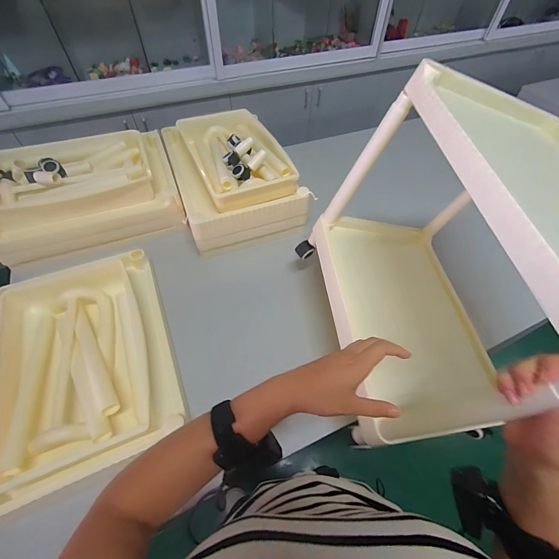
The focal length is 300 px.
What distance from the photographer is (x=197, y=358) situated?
810mm

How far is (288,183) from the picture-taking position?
0.799 m

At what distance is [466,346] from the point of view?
628 millimetres

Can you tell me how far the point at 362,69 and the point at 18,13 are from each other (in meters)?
1.632

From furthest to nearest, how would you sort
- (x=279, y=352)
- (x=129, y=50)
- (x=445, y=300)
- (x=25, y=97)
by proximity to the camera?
(x=129, y=50)
(x=25, y=97)
(x=279, y=352)
(x=445, y=300)

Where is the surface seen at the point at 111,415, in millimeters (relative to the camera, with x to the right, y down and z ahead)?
(-305, 247, 553)

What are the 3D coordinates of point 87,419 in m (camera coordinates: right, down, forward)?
(-0.327, 0.240, 0.522)

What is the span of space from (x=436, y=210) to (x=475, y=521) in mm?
722

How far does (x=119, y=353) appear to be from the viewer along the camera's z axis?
65.3 centimetres

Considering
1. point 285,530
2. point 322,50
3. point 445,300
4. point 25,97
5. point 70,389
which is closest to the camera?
point 285,530

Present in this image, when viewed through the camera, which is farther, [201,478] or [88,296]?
[88,296]

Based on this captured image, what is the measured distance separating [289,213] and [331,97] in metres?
1.169

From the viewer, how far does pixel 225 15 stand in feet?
4.887

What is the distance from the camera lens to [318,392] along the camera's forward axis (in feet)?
1.085

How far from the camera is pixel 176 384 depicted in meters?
0.622

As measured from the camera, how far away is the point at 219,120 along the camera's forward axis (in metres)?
0.942

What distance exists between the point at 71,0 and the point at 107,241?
124.0 centimetres

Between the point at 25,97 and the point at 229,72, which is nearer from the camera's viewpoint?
the point at 25,97

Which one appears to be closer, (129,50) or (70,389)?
(70,389)

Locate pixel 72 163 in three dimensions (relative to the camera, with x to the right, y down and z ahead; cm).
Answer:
(-53.6, -30.1, 77.7)

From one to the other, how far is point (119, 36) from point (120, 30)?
2.8 centimetres

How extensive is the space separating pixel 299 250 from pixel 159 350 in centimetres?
39.4

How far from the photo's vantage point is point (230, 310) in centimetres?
87.7
